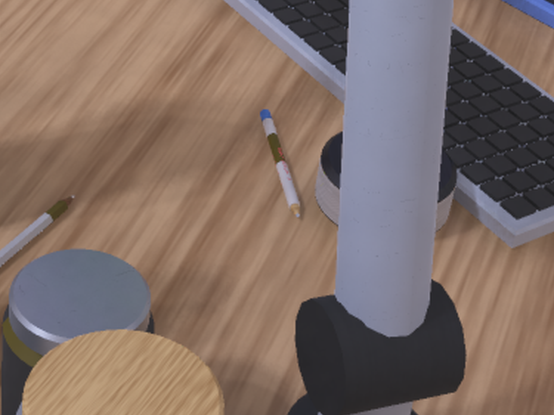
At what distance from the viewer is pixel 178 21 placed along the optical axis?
107.0 cm

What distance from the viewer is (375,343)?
65.8 centimetres

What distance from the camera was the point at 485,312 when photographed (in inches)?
33.82

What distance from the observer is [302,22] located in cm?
105.6

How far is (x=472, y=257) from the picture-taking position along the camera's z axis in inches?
35.30

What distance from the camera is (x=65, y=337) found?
0.651 meters

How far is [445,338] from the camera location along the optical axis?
2.200 feet

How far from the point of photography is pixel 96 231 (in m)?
0.872

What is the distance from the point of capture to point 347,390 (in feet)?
2.151
